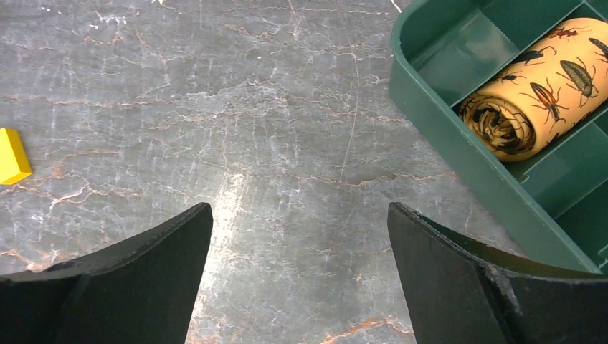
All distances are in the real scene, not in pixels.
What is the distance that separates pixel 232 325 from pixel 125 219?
0.138m

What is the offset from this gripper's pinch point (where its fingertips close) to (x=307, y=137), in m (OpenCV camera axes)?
(0.006, -0.048, 0.124)

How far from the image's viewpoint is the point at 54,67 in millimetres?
314

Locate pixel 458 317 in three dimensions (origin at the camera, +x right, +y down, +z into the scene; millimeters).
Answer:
(42, 39, 83)

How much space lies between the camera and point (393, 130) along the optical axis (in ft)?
0.871

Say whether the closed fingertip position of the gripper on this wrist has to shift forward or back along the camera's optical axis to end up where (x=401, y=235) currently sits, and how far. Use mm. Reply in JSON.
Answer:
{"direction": "back", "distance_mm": 20}

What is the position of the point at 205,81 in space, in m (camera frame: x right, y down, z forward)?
(-0.091, -0.087, 0.291)

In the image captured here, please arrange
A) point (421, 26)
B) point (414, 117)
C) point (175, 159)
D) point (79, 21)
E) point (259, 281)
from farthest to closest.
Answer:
1. point (79, 21)
2. point (175, 159)
3. point (259, 281)
4. point (414, 117)
5. point (421, 26)

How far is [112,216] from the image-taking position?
0.289m

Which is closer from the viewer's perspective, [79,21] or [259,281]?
[259,281]

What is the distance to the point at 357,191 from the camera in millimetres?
264

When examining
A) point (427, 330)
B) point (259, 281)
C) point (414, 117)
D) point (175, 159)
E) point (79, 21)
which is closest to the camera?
point (427, 330)

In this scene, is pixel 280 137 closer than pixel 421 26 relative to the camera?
No

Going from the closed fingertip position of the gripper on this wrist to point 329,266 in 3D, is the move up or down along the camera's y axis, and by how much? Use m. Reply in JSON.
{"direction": "down", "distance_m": 0.062}

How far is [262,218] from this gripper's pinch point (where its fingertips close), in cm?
12.9

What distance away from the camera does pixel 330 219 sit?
10.40 inches

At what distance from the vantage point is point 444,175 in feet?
0.841

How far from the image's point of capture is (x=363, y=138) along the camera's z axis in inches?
10.54

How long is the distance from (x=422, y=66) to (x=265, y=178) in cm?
16.7

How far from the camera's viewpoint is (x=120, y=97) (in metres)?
0.301

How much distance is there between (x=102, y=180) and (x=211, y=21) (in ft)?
0.607

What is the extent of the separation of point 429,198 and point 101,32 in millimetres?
354

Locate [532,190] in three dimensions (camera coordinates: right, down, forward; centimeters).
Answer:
(18.5, 1.4, 24.7)

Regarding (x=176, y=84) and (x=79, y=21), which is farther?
(x=79, y=21)

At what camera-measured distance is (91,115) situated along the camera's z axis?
0.303 m

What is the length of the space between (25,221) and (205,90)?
0.718 ft

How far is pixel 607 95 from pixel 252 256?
0.877ft
